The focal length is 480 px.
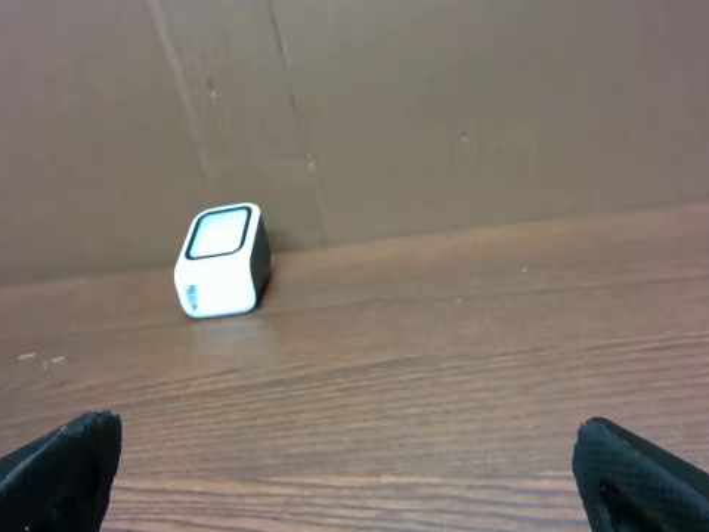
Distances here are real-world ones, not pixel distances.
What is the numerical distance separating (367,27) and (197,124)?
25.0 cm

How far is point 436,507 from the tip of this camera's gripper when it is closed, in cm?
22.2

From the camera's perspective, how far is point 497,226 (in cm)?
61.6

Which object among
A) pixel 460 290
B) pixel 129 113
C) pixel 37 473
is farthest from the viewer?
pixel 129 113

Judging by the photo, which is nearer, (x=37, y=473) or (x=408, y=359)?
(x=37, y=473)

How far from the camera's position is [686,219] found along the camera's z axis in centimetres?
53.9

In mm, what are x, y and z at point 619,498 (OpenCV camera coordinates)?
(45, 39, 81)

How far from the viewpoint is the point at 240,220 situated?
0.571 metres

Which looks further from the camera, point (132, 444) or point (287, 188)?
point (287, 188)

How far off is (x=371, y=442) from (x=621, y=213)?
0.439m

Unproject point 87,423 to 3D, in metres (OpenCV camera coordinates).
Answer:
(-0.048, 0.028, 0.085)

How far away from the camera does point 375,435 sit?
0.342 meters

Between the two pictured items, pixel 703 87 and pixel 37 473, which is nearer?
pixel 37 473

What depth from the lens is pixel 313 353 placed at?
0.444 meters

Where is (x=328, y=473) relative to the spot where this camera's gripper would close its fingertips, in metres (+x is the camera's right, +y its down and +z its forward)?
(-0.016, 0.104, 0.224)

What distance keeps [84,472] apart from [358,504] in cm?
24.4

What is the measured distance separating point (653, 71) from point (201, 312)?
0.563 m

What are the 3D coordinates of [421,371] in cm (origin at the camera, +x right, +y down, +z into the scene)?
(5.5, 8.7, 39.4)

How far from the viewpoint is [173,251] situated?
0.720 meters

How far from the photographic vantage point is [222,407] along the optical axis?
0.400 m

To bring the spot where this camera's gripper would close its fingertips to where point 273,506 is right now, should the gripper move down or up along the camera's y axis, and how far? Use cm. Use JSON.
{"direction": "down", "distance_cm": 11.9}

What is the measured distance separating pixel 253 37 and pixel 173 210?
0.268 metres

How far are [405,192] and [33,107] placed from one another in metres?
0.524

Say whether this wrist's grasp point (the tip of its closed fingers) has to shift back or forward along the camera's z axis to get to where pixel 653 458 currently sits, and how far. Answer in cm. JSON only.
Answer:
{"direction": "back", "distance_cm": 2.1}

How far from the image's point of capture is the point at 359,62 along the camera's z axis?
22.02 inches

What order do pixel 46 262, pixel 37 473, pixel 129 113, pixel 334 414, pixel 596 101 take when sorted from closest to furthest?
pixel 37 473 → pixel 334 414 → pixel 596 101 → pixel 129 113 → pixel 46 262

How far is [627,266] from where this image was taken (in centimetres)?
47.5
